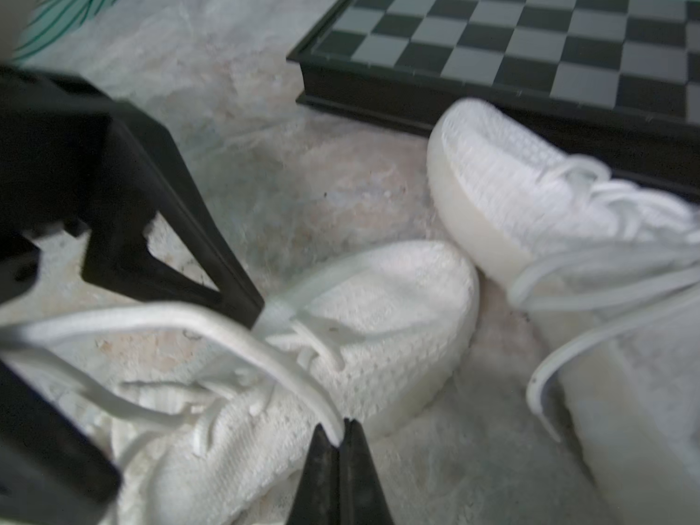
Between the spot at pixel (x=86, y=88) and the spot at pixel (x=410, y=428), the greater distance from the camera belongs to the spot at pixel (x=410, y=428).
Measured point to point, the spot at pixel (x=302, y=416) and the spot at pixel (x=252, y=291) are 2.0 inches apart.
Relative to the camera, the spot at pixel (x=211, y=249) sits at a depth of 4.3 inches.
Of the two, the spot at pixel (x=302, y=416) and the spot at pixel (x=338, y=120), the one nearest the camera is the spot at pixel (x=302, y=416).
The spot at pixel (x=139, y=344) is at a depth of 7.8 inches.
In the real scene, the spot at pixel (x=86, y=88) and the spot at pixel (x=410, y=428) are separated by 7.6 inches, point to point.
